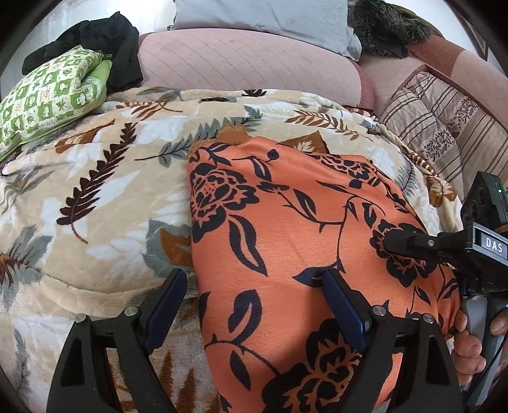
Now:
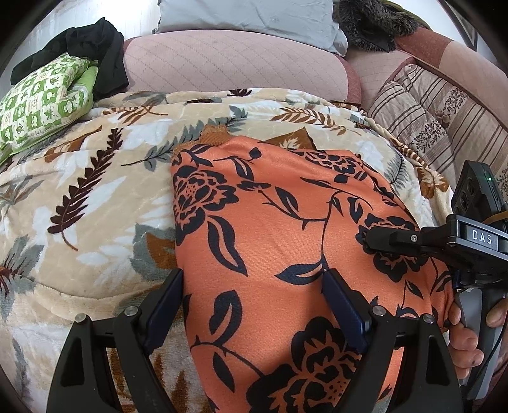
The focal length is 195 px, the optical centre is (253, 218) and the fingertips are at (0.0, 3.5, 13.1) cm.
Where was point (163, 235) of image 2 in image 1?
[177, 232]
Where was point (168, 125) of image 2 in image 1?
[183, 122]
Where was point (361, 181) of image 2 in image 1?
[375, 187]
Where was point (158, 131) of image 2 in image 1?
[173, 127]
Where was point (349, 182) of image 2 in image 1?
[363, 188]
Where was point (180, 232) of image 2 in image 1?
[199, 229]
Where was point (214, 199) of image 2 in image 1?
[234, 199]
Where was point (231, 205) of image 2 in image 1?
[252, 205]
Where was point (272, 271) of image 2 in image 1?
[290, 272]
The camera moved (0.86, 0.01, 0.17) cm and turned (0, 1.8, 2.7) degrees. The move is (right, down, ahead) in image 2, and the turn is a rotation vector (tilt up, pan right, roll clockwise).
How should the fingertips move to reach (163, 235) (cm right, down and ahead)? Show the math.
Same point in image 1: (177, 232)
Lens distortion: small
Corrected for the turn = (177, 232) rotated by (0, -1.8, -2.7) degrees = (171, 236)
Disparity in x = 171 - 163 = 8 px, too small to triangulate
Estimated depth ≈ 16.8 cm
Right of the camera ≈ -8.4 cm
Down from the camera ≈ 1.6 cm
From the fingertips = (right, down, depth) - fingertips = (-8.4, 1.6, 16.8) - (0.0, 3.5, 13.1) = (-8.4, -1.9, 3.7) cm
Is that point where the fingertips would close? no
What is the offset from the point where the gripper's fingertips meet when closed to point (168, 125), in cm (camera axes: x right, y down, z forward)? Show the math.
Same point in image 1: (183, 122)
Lens distortion: too large to triangulate
Estimated depth ≈ 26.3 cm
Right of the camera ≈ -13.4 cm
Down from the camera ≈ -14.7 cm
From the fingertips = (right, down, depth) - fingertips = (-13.4, -14.7, 26.3) - (0.0, 3.5, 13.1) = (-13.4, -18.2, 13.2) cm
Is that point where the fingertips would close? no
